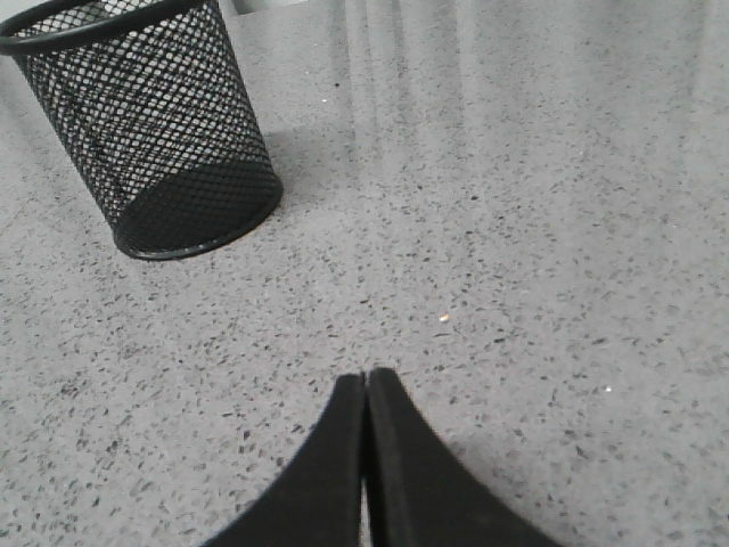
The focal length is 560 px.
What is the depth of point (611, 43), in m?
0.34
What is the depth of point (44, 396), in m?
0.19
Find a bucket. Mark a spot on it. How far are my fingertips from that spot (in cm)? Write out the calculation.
Where the fingertips would meet: pixel (372, 412), depth: about 11.7 cm
Bucket: pixel (155, 130), depth: about 22.0 cm
Forward = object depth - fingertip depth = 22.0 - 11.7 = 10.3 cm
Right of the fingertips: about -8.4 cm
Down from the fingertips: about -8.3 cm
Distance = sqrt(forward^2 + right^2 + down^2) = sqrt(10.3^2 + (-8.4)^2 + (-8.3)^2) = 15.7 cm
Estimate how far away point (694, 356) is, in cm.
15.6
